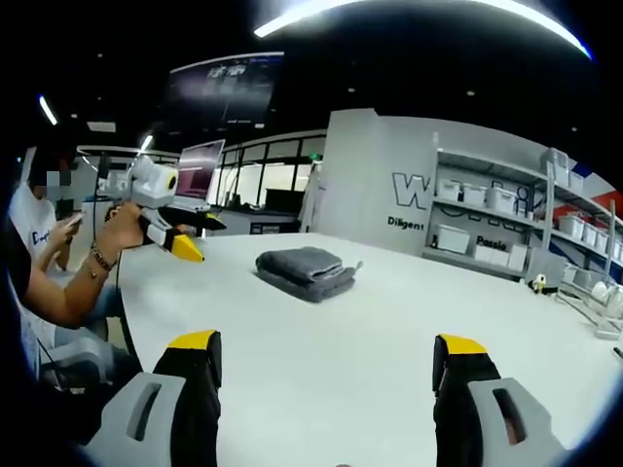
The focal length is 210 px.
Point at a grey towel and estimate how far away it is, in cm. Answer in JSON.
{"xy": [306, 265], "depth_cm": 41.7}
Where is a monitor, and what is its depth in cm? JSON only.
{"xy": [200, 160], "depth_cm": 65.3}
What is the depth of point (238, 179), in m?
5.163
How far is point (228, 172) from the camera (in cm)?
540.8
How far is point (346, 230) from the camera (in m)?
3.023
